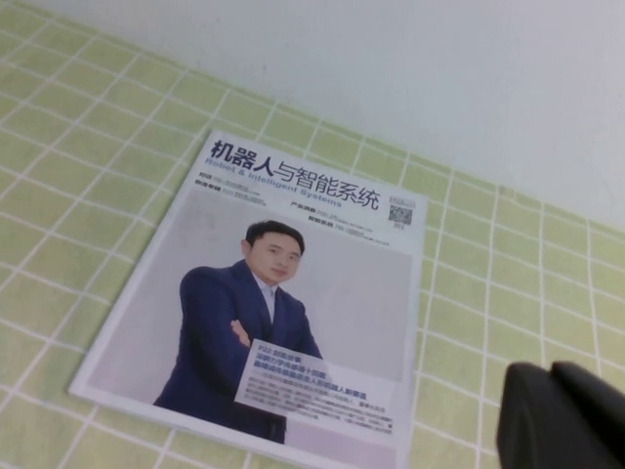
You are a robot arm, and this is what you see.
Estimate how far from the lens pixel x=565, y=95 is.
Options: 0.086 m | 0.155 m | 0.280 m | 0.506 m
0.506 m
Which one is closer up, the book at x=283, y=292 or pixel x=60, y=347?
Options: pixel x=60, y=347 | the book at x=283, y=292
pixel x=60, y=347
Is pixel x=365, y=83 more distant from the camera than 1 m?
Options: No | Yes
No
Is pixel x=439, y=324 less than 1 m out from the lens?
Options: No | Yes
Yes
